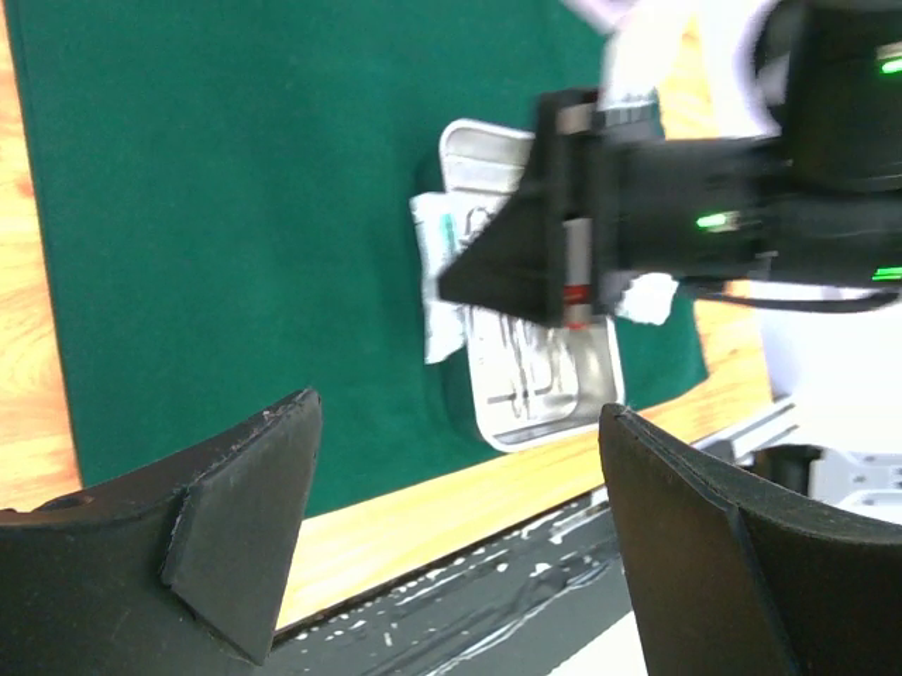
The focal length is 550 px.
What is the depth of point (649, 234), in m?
0.218
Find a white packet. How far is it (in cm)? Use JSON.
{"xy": [430, 207], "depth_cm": 40.4}
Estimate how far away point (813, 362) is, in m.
0.760
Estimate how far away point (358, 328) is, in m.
0.367
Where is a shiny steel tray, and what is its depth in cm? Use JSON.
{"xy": [543, 380], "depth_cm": 47.0}
